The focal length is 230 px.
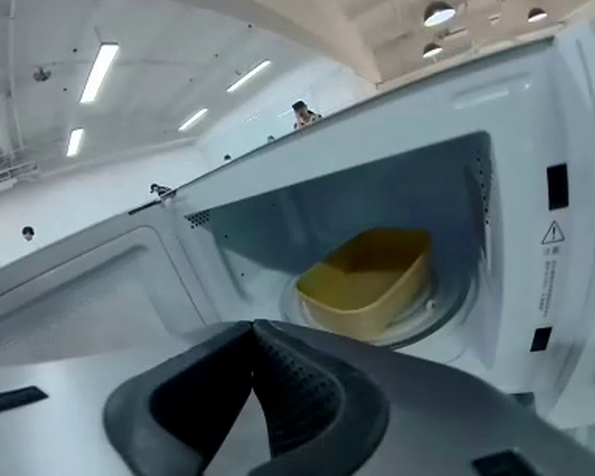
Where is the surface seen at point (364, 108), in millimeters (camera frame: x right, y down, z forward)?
(39, -71, 119)

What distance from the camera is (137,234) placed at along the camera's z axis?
0.728 ft

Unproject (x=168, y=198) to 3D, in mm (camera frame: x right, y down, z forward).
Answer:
(-150, -44, 246)

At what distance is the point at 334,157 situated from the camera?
14.5cm

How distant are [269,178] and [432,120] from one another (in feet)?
0.381

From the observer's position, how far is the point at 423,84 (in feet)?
0.329

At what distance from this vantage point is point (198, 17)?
255.3 centimetres

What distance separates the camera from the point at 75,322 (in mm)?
175

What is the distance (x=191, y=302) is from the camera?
0.897 feet

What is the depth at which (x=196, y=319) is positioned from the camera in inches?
10.99

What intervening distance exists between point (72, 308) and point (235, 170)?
0.719 feet

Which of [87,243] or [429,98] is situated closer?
[429,98]

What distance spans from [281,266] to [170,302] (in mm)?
198

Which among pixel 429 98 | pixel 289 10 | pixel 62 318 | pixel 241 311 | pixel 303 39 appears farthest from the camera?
pixel 303 39

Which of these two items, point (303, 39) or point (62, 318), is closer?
point (62, 318)

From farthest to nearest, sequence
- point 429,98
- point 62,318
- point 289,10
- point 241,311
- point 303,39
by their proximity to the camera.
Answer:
point 303,39 > point 289,10 > point 241,311 > point 62,318 > point 429,98

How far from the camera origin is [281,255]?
0.411 metres

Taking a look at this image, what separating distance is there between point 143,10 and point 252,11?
2.221 m

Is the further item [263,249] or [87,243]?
[263,249]

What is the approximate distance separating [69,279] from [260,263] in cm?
25.8

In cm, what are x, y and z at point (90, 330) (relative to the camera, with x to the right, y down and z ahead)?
(-21.0, 10.7, 18.7)

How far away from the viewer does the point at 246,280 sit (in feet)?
1.123
